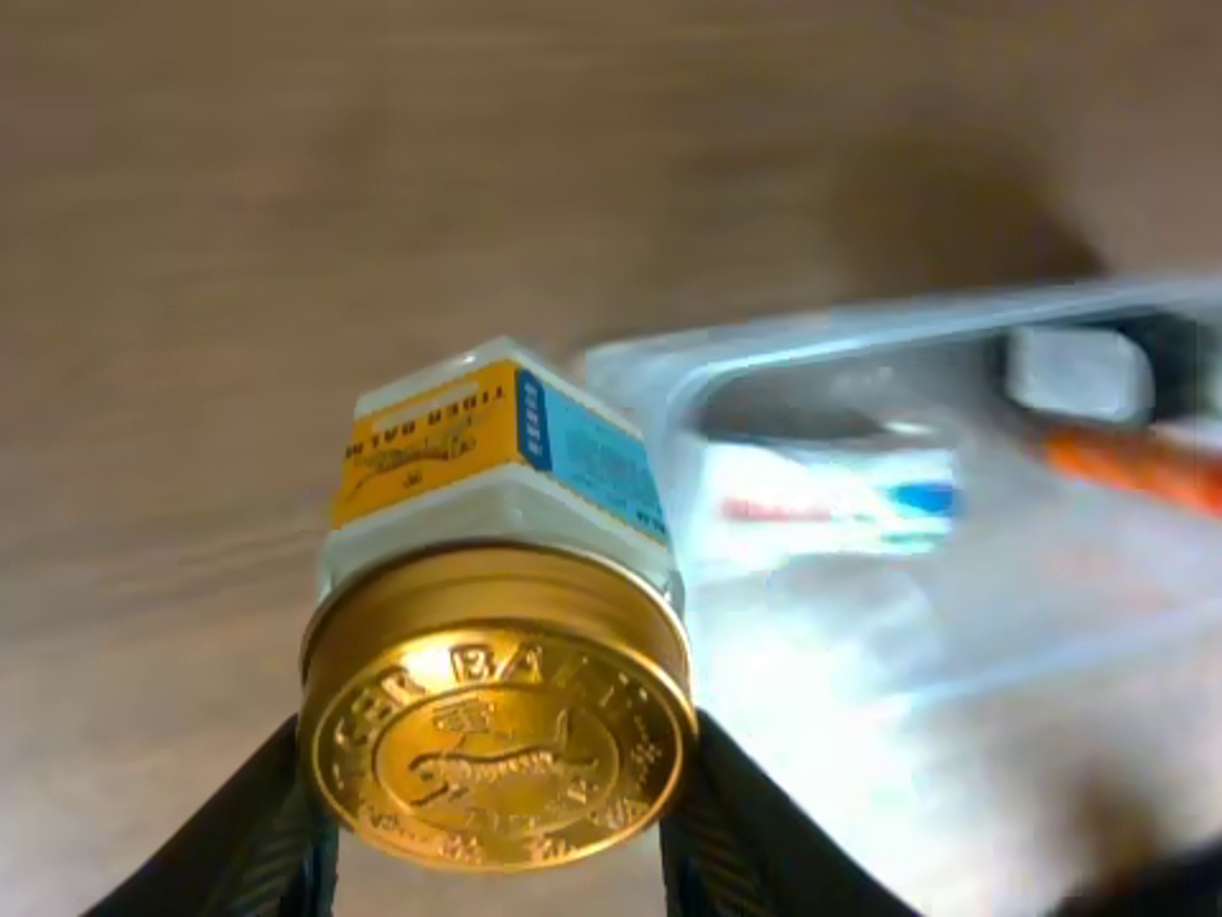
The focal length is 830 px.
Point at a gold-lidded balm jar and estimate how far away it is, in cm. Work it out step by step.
Pixel: (500, 717)
Edge pixels: (322, 606), (670, 606)
Size in pixels = 670 - 322 = 348 px
Real size ≈ 3.6 cm
Distance from the camera = focal length * real size / size in pixels = 830 * 3.6 / 348 = 8.6 cm
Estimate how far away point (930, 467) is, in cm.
34.9
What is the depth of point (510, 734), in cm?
8.1
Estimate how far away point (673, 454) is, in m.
0.341
